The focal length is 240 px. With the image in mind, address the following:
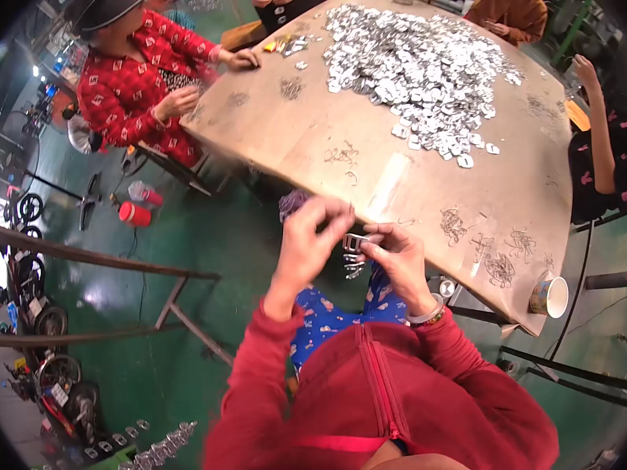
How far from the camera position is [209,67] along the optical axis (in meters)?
0.800

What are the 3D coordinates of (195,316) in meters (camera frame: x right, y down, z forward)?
(-0.728, 0.499, 1.291)

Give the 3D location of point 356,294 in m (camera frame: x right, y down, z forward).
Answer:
(0.197, 0.270, 1.061)

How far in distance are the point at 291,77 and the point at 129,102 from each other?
524 millimetres

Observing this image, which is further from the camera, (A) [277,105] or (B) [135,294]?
(B) [135,294]

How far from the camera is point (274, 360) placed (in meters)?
0.327

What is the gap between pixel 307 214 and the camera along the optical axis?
0.916 feet

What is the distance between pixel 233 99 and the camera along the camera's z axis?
0.613m

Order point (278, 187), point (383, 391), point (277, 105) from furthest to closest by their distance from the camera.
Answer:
point (278, 187) > point (277, 105) > point (383, 391)

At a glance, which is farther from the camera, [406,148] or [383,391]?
[406,148]

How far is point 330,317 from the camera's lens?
23.12 inches

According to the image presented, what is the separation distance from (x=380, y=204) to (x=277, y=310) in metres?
0.309

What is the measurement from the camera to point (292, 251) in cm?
27.7

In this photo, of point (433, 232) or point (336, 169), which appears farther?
point (336, 169)

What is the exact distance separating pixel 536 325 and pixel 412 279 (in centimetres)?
46.8

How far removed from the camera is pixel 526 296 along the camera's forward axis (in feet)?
1.291

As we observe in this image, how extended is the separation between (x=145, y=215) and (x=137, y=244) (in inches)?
9.16

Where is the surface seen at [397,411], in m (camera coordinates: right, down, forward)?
(0.096, 0.205, 0.211)

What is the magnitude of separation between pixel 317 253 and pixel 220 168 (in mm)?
1409

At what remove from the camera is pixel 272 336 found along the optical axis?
319 mm

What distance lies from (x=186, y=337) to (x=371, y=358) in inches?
51.67

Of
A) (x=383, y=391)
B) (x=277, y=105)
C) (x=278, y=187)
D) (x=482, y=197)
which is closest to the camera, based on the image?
(x=383, y=391)

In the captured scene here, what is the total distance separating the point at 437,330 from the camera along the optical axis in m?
0.292
